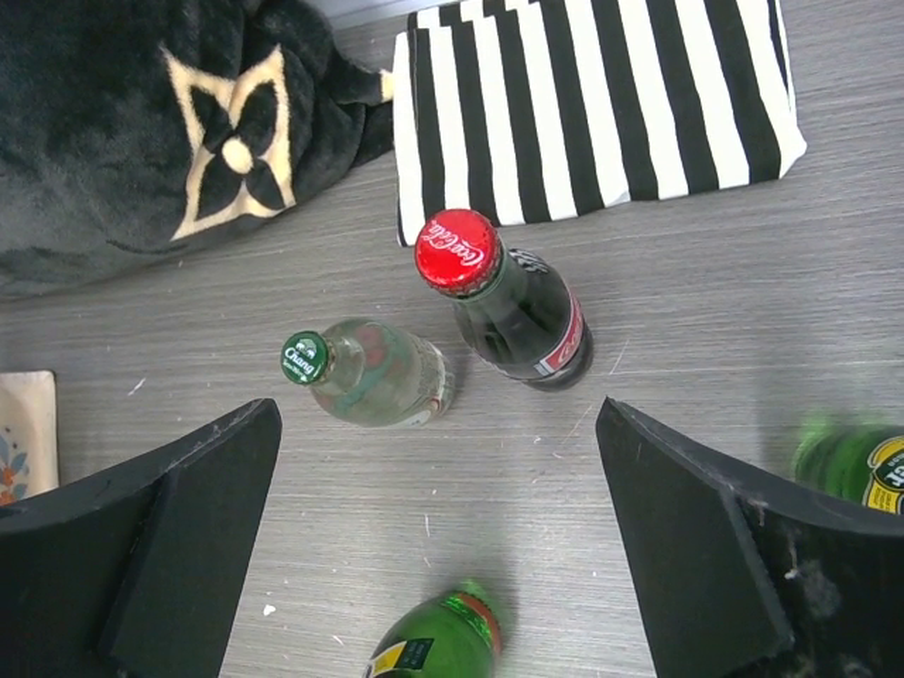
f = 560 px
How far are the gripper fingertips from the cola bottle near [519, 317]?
roughly 8.1cm
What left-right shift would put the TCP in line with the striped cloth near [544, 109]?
7.8cm to the right
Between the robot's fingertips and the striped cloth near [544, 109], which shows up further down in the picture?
the robot's fingertips
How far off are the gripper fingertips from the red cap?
roughly 5.2cm
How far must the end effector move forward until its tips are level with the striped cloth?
roughly 32.6cm
